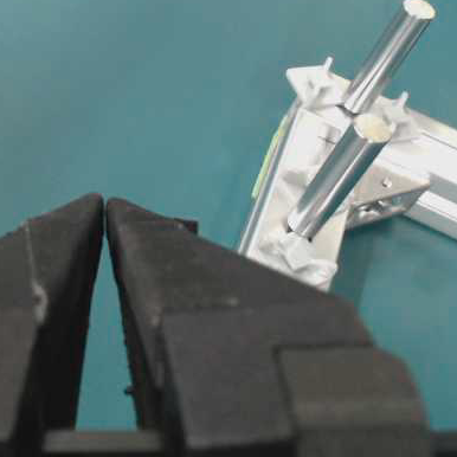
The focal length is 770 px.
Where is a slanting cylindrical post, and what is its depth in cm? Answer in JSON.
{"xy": [414, 14], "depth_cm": 26.3}
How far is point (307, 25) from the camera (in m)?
0.40
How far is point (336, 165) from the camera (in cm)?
23.4
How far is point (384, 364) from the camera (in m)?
0.07
